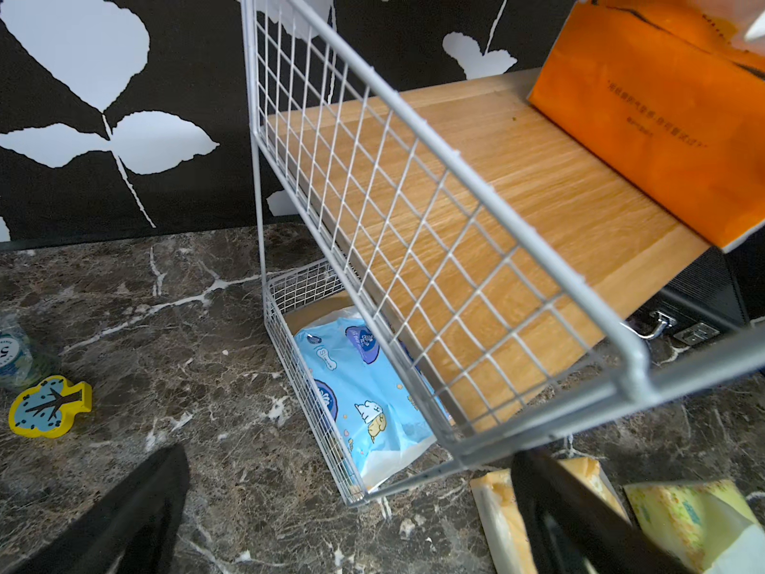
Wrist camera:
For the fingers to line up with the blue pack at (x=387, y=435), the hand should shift one inch to the right.
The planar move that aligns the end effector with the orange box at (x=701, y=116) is seven inches to the right and three inches up.
